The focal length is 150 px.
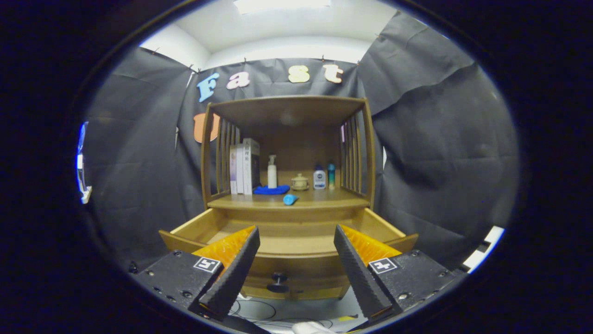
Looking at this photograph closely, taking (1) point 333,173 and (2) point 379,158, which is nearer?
(1) point 333,173

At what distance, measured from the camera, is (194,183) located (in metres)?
0.979

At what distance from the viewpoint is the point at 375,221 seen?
33.8 cm

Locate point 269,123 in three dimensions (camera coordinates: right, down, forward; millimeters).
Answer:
(-161, -271, 735)

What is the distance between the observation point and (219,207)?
41.4 centimetres

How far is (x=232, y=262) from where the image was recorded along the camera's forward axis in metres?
0.075

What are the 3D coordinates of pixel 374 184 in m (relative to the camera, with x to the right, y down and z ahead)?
(0.226, 0.056, 0.419)

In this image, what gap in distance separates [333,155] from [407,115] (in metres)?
0.555

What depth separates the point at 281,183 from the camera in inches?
30.06

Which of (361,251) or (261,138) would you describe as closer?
(361,251)

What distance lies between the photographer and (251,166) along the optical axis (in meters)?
0.633

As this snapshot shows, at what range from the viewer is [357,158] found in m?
0.604

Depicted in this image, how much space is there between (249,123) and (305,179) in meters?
0.428

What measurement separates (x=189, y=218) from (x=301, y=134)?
126.3 cm

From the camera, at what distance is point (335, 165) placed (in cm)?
77.7

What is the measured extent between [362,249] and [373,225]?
1.015ft

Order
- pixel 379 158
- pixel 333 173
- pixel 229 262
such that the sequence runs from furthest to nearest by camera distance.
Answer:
1. pixel 379 158
2. pixel 333 173
3. pixel 229 262

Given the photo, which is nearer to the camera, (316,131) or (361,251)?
(361,251)

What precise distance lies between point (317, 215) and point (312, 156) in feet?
1.303

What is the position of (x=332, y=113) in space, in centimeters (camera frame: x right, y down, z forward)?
(14.2, -28.2, 61.0)

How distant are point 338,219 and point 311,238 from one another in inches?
5.45

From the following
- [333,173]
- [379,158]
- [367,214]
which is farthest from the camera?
[379,158]

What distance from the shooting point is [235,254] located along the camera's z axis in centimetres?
8.7
